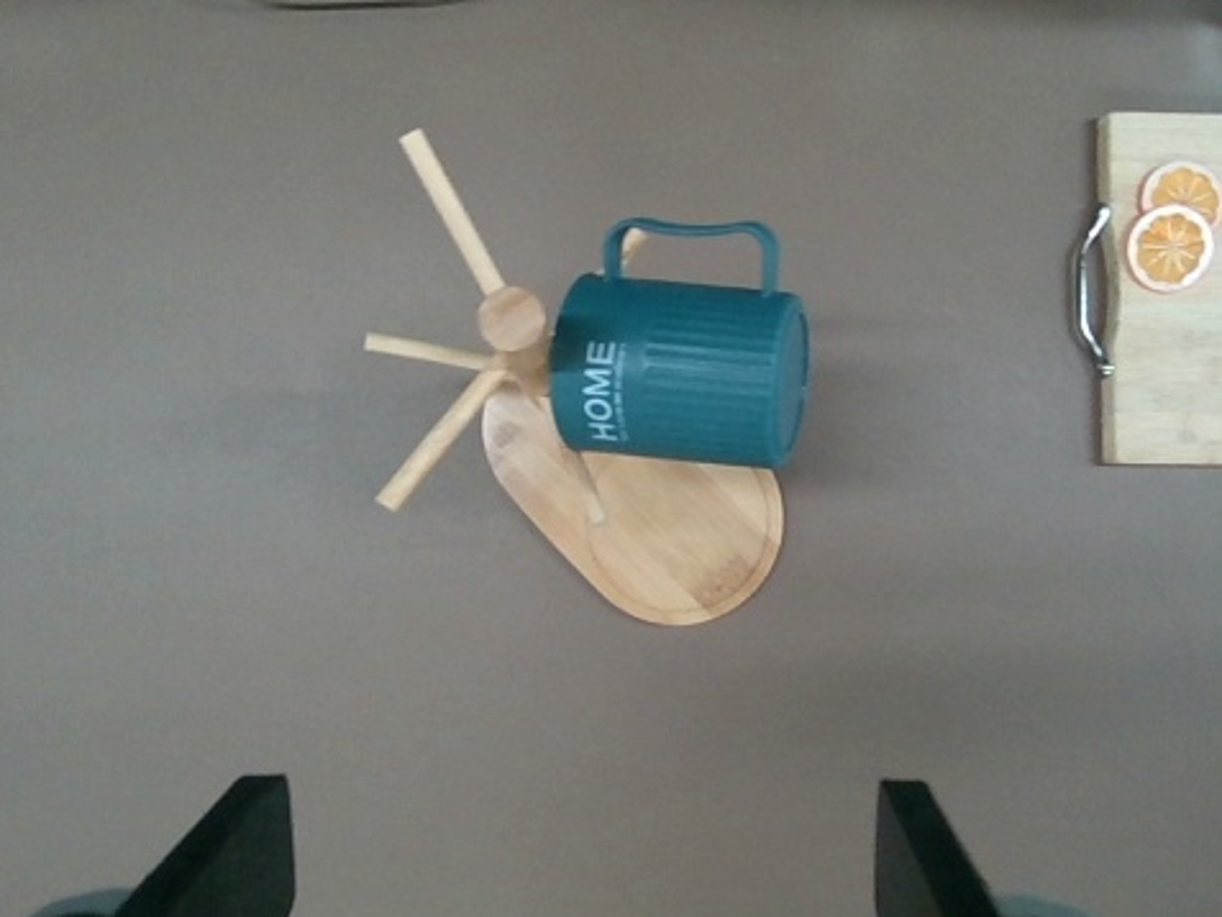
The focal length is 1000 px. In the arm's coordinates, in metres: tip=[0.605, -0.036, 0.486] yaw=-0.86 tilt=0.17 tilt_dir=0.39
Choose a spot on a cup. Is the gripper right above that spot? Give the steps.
Cup: pixel (680, 372)
Going straight down, the gripper lands at: (594, 611)
Gap right in the picture ~ 0.037 m
Gap up in the picture ~ 0.116 m
Picture right, in the arm's axes = (cos(yaw), sin(yaw)) = (cos(-0.86), sin(-0.86)) = (0.652, -0.758)
Picture up, in the arm's axes = (-sin(yaw), cos(yaw)) = (0.758, 0.652)
Move = gap right * picture right + gap up * picture up = 0.037 * (0.652, -0.758) + 0.116 * (0.758, 0.652) = (0.112, 0.048) m
New position = tip + move = (0.605, -0.036) + (0.112, 0.048) = (0.717, 0.012) m
Distance to move = sqrt(0.112**2 + 0.048**2) = 0.122 m
Lined up (within 0.02 m)? 0.122 >= 0.02, so no
